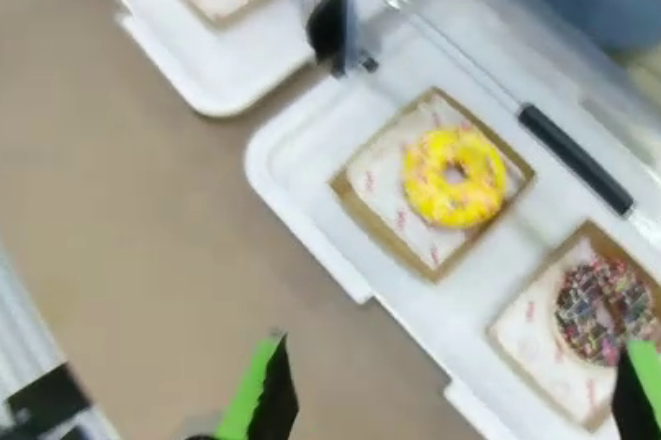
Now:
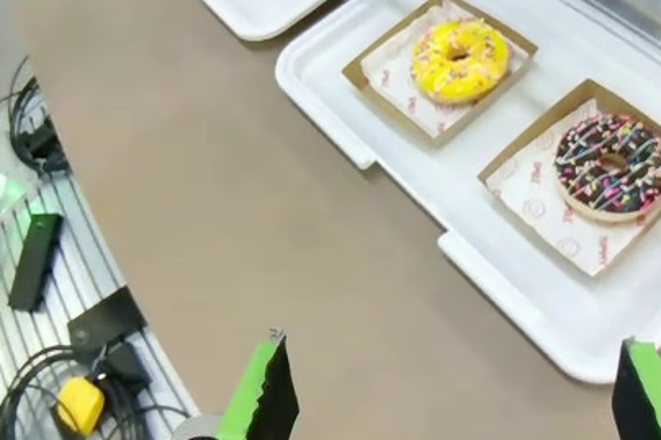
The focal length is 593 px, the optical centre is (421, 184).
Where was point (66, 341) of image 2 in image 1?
[8, 420]
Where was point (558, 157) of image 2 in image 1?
[559, 307]
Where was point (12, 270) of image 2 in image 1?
out of view
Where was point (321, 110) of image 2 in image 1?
[306, 230]
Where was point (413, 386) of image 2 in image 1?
out of view
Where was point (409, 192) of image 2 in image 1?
[409, 333]
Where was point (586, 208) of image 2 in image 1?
[582, 360]
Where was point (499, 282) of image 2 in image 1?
[504, 432]
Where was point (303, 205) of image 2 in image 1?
[290, 334]
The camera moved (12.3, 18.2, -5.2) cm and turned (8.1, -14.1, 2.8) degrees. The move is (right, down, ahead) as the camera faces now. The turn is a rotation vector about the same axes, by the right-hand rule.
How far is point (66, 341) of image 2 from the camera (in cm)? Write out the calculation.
In image 1: (8, 420)
Lens distortion: too large to triangulate
Estimated depth ≈ 67.0 cm
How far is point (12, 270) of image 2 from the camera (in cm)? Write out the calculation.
In image 1: out of view, so can't triangulate
Estimated depth ≈ 73.9 cm
